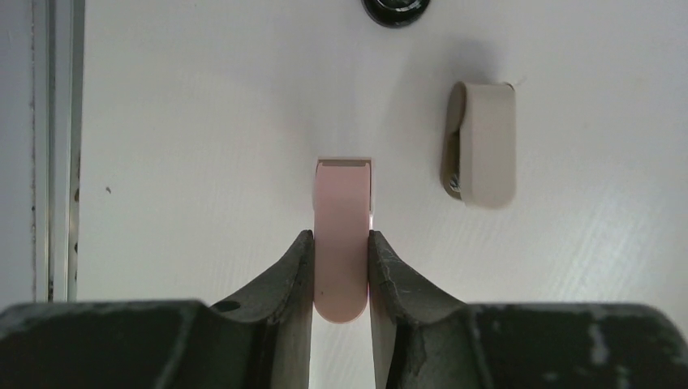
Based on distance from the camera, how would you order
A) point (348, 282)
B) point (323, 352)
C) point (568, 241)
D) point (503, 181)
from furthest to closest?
point (323, 352) → point (568, 241) → point (503, 181) → point (348, 282)

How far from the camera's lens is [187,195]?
0.216 metres

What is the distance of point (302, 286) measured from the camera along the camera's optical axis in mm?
90

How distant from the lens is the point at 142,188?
21.6 cm

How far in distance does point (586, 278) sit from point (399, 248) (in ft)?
0.406

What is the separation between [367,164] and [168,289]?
0.585 ft

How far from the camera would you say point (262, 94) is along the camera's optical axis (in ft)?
0.647

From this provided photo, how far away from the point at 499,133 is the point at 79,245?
0.265m

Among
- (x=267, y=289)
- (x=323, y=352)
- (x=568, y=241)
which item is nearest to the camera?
(x=267, y=289)

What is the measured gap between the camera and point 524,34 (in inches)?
7.25

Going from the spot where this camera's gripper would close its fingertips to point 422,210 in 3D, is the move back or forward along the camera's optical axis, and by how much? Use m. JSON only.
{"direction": "forward", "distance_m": 0.065}

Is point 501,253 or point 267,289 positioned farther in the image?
point 501,253

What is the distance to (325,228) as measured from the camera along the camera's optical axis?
0.137 meters

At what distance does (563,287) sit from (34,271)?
14.59 inches

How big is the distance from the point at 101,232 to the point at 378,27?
21.3cm

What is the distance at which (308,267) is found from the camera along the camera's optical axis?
10.6cm

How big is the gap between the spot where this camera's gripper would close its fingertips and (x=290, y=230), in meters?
0.080

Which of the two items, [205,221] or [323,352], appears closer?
[205,221]

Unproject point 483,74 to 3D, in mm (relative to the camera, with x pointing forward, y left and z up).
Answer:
(191, -74, 68)

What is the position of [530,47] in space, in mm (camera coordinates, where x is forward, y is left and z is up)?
(186, -98, 81)

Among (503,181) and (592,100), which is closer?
(503,181)

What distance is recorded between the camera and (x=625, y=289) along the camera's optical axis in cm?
22.6

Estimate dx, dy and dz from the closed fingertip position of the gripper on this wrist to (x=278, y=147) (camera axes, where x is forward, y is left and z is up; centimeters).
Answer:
(5.6, 3.8, 4.7)

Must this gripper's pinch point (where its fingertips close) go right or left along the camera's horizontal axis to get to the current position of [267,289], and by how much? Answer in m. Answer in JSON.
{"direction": "left", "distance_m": 0.017}

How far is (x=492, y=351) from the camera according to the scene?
1.23 inches

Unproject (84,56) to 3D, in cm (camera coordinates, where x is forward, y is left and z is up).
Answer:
(19.5, 14.8, 8.0)

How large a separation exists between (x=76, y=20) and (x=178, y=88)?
71 mm
